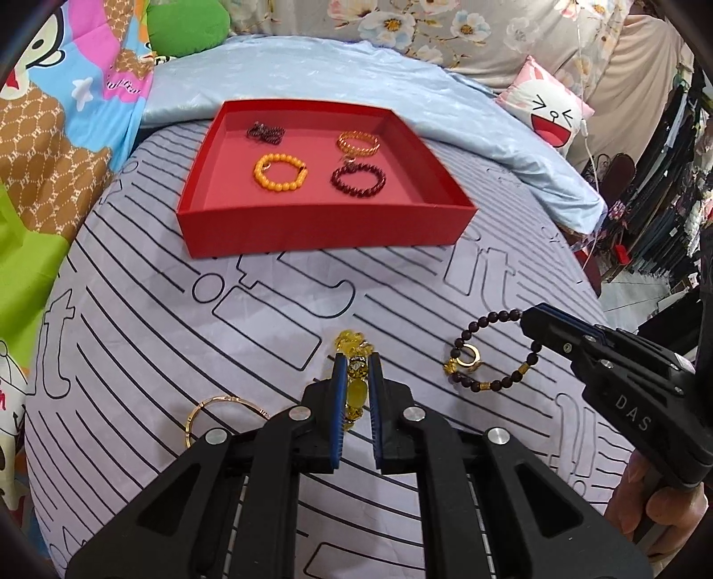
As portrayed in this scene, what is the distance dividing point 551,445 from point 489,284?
167 mm

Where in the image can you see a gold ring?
(469, 356)

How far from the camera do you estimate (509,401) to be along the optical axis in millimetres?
183

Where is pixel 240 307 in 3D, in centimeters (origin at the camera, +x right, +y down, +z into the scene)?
(-8.0, 1.3, 17.9)

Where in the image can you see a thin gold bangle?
[223, 412]

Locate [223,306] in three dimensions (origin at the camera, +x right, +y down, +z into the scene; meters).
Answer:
(-0.093, 0.012, 0.176)

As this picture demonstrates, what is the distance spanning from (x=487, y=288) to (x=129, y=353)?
1.000 feet

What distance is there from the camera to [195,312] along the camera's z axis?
16.7 cm

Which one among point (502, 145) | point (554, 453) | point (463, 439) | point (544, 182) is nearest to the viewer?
point (463, 439)

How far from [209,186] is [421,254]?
0.720 ft

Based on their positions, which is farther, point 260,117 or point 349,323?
point 260,117

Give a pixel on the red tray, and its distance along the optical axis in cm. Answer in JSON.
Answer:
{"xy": [321, 227], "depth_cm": 19.7}

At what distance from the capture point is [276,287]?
19.4cm

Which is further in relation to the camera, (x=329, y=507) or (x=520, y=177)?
(x=520, y=177)

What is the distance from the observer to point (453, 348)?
19.7cm

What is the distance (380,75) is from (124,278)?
27.27 inches

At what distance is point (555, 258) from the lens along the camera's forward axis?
0.311 metres

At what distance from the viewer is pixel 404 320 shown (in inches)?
8.01

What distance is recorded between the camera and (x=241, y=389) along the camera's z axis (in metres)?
0.150

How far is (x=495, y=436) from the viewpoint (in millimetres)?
64

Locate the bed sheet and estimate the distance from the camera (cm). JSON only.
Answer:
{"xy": [134, 321], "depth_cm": 14.9}

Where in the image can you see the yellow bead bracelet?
[354,383]
